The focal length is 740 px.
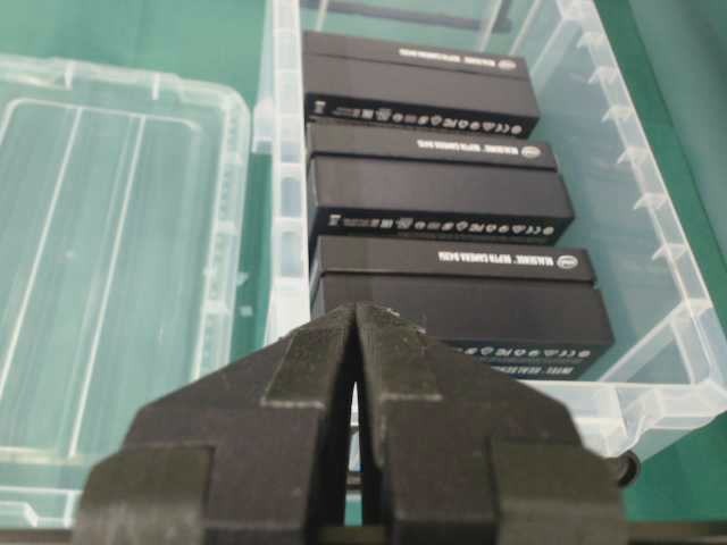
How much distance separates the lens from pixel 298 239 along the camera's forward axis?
0.971ft

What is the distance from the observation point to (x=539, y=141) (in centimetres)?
42.3

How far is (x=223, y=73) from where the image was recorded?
0.559 meters

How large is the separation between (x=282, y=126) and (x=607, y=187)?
0.172 meters

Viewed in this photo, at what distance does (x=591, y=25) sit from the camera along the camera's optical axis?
42.8 cm

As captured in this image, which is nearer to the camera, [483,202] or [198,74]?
[483,202]

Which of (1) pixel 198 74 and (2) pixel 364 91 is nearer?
(2) pixel 364 91

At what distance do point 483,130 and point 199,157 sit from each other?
0.194 meters

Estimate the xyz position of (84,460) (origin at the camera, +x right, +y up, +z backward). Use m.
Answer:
(-0.140, -0.091, -0.377)

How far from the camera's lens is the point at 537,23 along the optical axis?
1.548 feet

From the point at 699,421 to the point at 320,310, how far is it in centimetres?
16.6

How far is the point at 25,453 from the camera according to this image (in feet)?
1.225

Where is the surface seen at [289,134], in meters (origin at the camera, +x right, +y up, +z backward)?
(-0.031, 0.066, -0.327)

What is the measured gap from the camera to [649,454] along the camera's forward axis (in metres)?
0.345

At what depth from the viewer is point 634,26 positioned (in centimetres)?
69.9

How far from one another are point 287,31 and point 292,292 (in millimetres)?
157

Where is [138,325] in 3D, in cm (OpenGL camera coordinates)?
(-12.7, -2.5, -42.5)

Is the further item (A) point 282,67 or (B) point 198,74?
(B) point 198,74

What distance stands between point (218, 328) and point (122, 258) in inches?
2.97

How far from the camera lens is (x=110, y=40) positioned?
55.5 centimetres

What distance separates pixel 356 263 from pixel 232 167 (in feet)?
0.633
